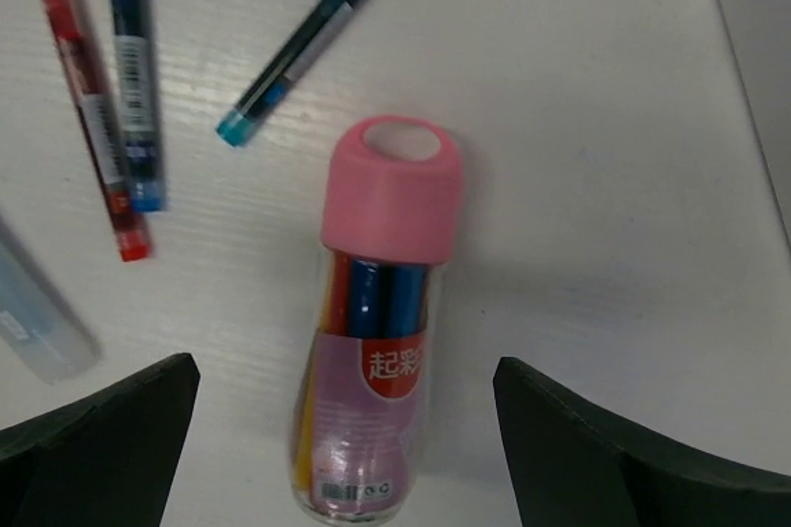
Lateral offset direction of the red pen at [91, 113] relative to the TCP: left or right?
Relative to the gripper, the red pen at [91, 113] is on the left.
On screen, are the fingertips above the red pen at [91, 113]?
No.
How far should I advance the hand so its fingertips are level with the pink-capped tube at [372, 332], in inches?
Looking down the gripper's axis, the fingertips are behind the pink-capped tube at [372, 332] by 0.7 in.
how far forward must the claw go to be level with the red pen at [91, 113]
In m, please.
The remaining forward travel before the fingers are even with the red pen at [91, 113] is 0.086 m.
